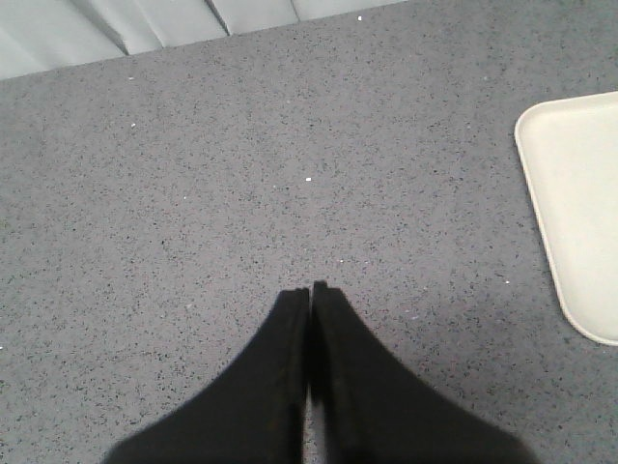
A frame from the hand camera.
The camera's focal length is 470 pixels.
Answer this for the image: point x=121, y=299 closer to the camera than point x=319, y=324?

No.

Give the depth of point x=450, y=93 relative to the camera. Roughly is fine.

19 inches.

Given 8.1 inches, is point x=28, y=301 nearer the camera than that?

No.

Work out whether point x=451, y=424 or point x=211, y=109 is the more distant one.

Point x=211, y=109.

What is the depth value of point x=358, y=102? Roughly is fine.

20 inches.

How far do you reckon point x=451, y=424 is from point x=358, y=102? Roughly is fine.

18 inches.

